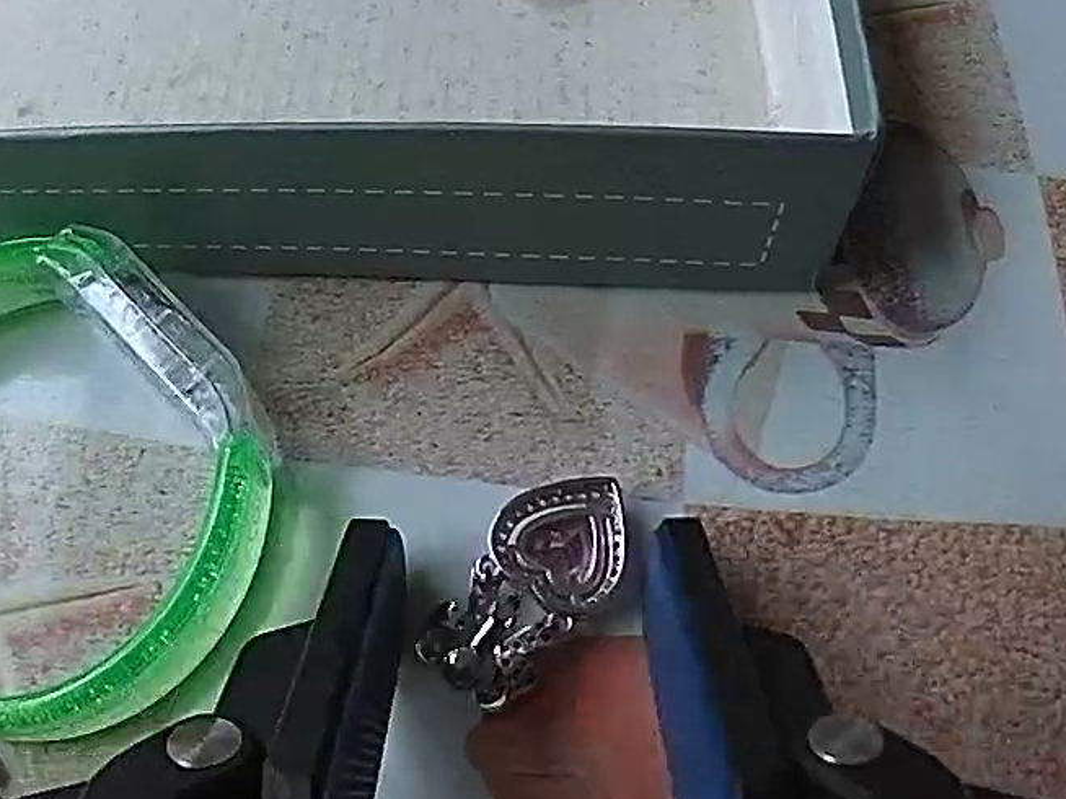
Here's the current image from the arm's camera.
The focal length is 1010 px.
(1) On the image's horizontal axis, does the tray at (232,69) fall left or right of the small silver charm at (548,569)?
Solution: Left
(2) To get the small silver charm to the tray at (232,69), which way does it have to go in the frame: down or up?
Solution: Up
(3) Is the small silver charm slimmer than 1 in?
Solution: Yep
